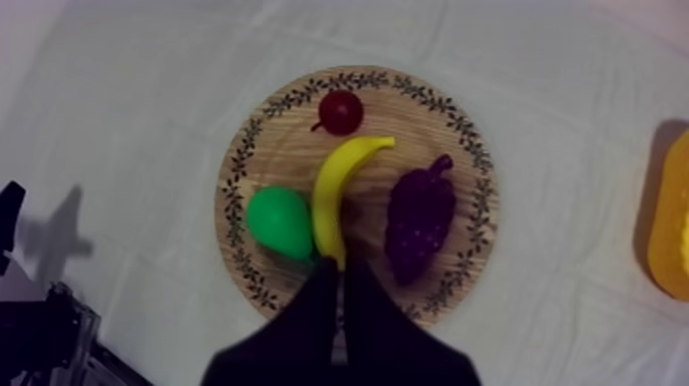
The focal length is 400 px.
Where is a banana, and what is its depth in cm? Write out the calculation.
Position in the image: (333, 195)
Edges: (319, 249), (365, 136)
Size in the image = sqrt((365 - 319)**2 + (249 - 136)**2) = 122 px
Actual size ~ 12.4 cm
Depth = focal length * actual size / size in the image = 400 * 12.4 / 122 = 40.7 cm
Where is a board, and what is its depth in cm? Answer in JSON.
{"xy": [462, 154], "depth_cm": 41.2}
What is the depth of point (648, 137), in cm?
40.4
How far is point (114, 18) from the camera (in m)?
0.524
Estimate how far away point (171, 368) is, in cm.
40.9
